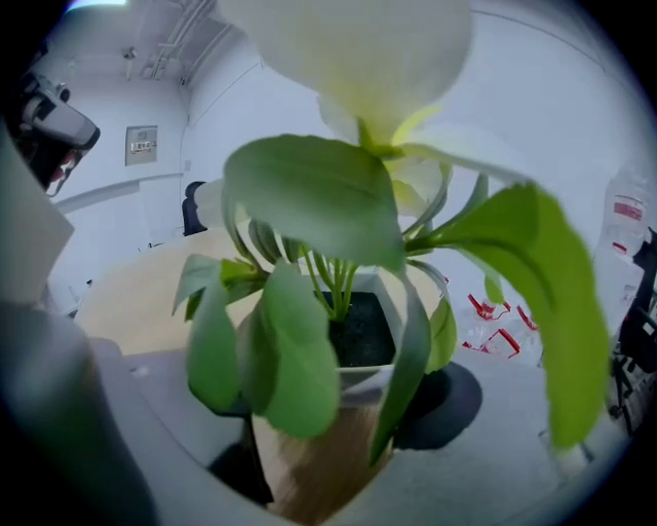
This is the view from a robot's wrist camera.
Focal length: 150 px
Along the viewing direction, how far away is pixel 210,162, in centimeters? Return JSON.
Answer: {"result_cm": 125.9}
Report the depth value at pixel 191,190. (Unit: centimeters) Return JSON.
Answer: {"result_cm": 102.0}
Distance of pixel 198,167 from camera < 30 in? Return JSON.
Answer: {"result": false}
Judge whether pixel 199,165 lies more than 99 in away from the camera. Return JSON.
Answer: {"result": false}
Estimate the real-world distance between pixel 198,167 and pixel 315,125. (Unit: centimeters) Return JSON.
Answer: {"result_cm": 174.3}
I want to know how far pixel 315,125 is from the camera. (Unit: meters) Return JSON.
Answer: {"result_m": 0.695}
